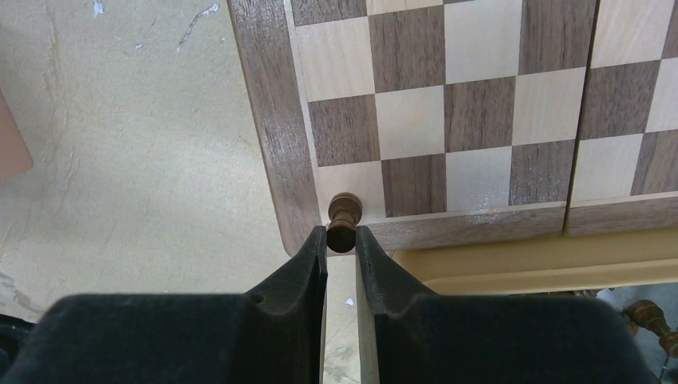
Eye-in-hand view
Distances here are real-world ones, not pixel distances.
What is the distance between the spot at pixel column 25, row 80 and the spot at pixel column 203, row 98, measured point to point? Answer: 93 millimeters
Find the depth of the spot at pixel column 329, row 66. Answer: 147 millimeters
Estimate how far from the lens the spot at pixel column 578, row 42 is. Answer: 138 millimeters
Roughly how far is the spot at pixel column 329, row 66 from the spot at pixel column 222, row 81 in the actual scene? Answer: 62 millimeters
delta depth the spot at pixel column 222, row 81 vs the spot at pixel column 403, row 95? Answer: 24 millimeters
